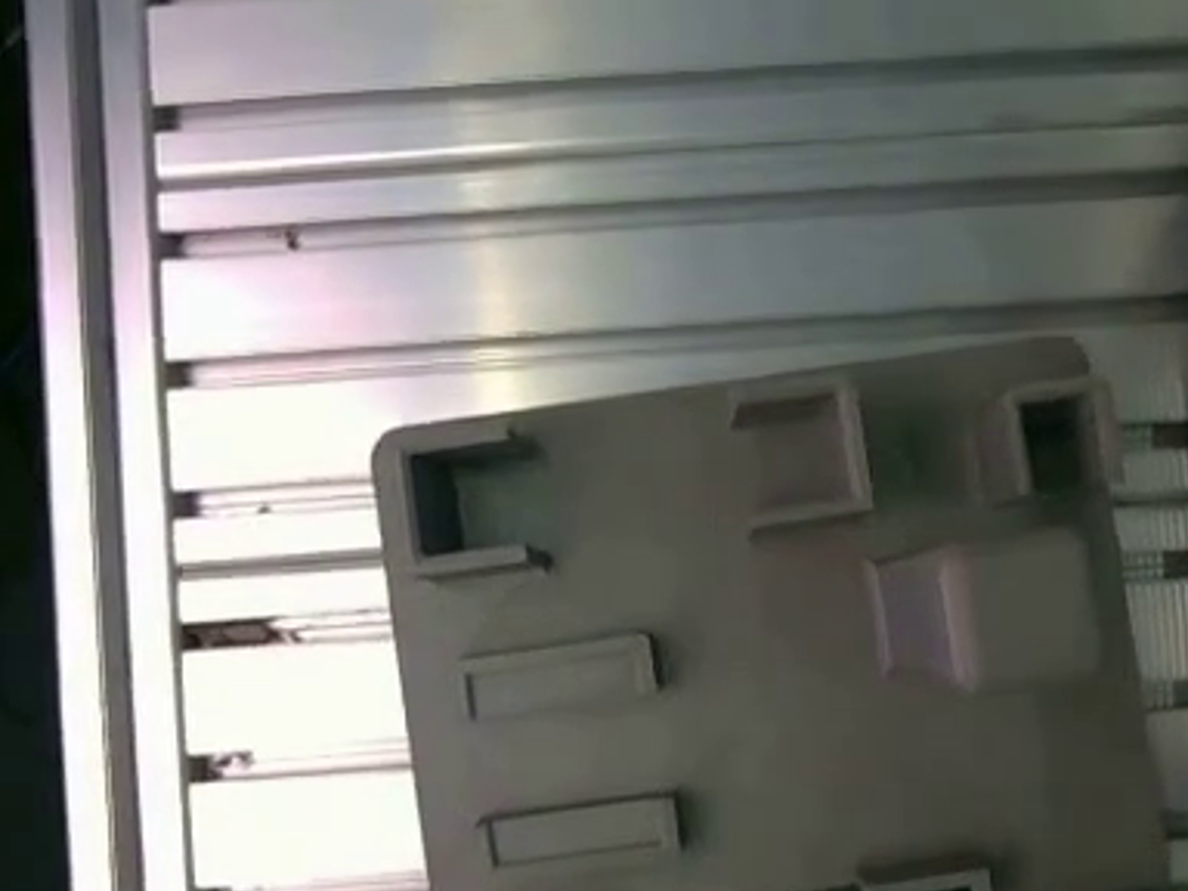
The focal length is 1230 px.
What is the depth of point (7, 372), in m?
1.156
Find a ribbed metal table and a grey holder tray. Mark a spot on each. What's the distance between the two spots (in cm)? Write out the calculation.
Ribbed metal table: at (669, 72), depth ≈ 37.6 cm
Grey holder tray: at (759, 725), depth ≈ 36.0 cm
Difference in the image plane ≈ 20.0 cm
Depth difference = 37.6 − 36.0 = 1.6 cm
Distance = √(difference in the image plane² + depth difference²) = √(20.0² + 1.6²) = 20.1 cm
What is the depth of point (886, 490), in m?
0.365
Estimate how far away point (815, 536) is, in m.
0.362
